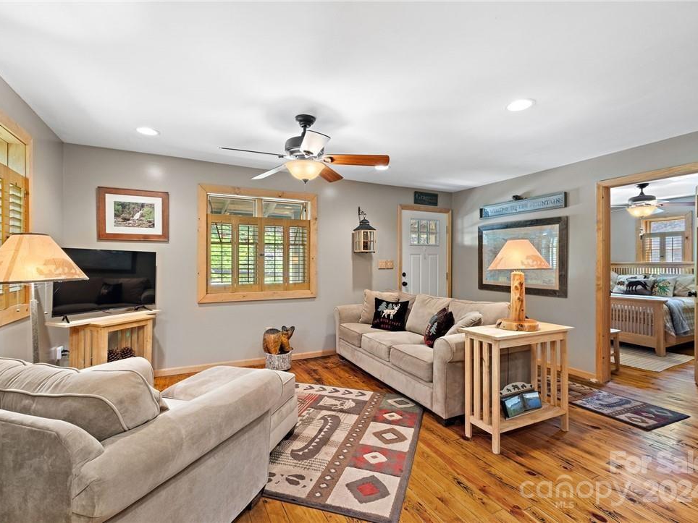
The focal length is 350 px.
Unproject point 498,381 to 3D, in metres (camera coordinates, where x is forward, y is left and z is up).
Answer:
(2.38, -1.00, -0.81)

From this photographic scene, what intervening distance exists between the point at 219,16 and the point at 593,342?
4.52 m

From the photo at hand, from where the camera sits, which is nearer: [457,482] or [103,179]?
[457,482]

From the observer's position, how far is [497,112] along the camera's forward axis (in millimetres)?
2785

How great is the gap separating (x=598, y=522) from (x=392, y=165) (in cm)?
362

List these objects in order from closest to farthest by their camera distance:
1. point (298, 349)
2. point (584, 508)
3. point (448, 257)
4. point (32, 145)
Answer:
point (584, 508) < point (32, 145) < point (298, 349) < point (448, 257)

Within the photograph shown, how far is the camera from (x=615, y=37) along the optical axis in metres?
1.87

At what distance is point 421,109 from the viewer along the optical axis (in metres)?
2.74

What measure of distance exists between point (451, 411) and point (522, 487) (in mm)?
769

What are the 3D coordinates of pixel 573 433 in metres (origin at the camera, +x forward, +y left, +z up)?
(2.66, -1.68, -1.29)

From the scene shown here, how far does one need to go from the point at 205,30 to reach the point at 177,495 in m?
2.12

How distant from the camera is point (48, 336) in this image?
311 cm

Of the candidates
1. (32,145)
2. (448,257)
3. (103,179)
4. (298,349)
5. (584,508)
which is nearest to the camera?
(584,508)

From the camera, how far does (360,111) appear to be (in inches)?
109

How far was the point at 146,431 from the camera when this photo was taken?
46.5 inches

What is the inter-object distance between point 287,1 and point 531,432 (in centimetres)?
319

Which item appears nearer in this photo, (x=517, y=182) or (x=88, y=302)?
(x=88, y=302)

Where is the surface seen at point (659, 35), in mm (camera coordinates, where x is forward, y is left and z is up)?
(1857, -1619, 1178)

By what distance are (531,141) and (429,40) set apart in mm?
2050

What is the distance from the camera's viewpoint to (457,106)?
2688 mm

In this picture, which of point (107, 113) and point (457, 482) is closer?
point (457, 482)

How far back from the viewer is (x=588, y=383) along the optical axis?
379 cm

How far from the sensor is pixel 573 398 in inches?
132
